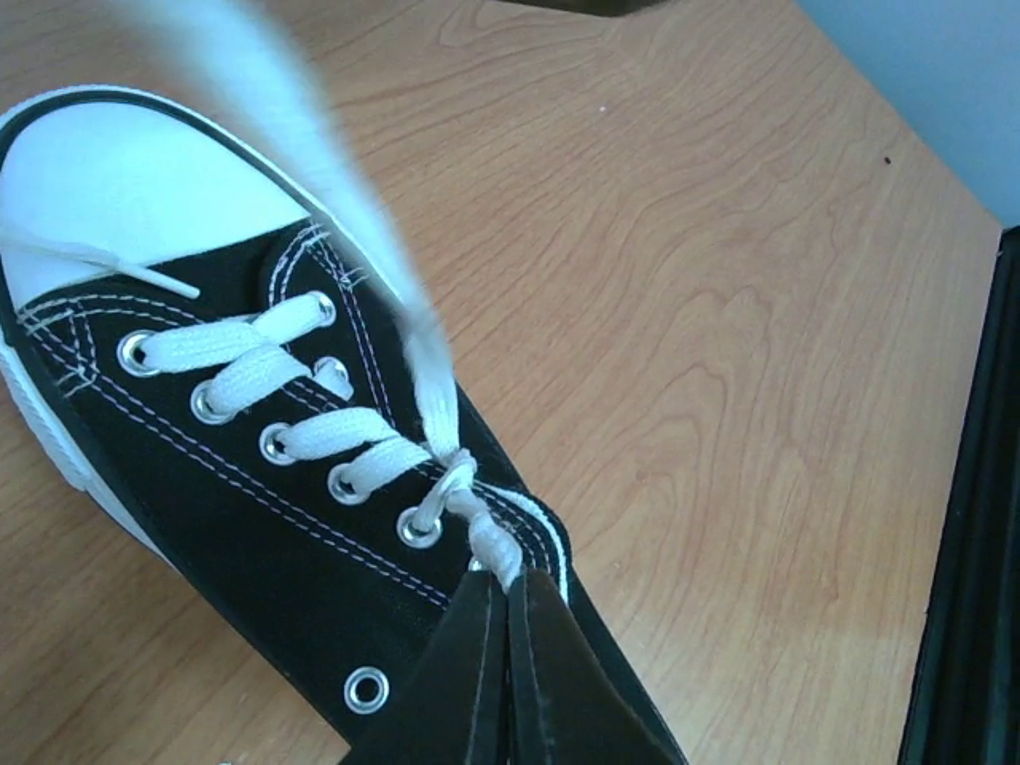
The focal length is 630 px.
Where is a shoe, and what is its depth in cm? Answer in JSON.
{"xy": [211, 378], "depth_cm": 12.9}
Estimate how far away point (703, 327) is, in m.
0.27
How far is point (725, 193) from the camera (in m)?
0.31
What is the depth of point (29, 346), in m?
0.12
